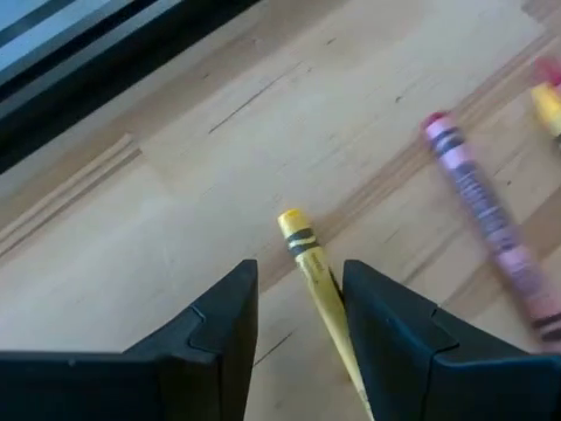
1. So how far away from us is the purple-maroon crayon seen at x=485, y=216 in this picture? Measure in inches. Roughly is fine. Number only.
5
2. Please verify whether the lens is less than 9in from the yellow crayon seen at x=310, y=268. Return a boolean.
True
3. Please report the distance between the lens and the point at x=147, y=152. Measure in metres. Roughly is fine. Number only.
0.14
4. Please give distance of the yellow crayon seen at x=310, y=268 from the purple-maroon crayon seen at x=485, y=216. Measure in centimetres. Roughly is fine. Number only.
6
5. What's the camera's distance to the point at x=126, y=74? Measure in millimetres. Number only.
144
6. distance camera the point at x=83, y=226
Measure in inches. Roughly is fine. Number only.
5
